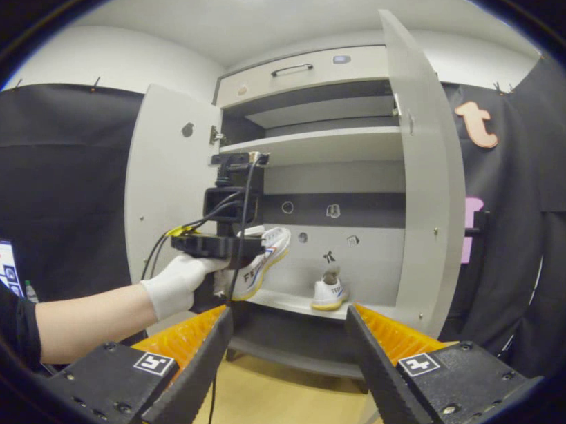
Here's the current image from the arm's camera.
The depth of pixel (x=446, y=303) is 136 millimetres.
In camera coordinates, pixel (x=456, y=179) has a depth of 136 millimetres.
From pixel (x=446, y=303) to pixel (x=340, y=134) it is 393 millimetres.
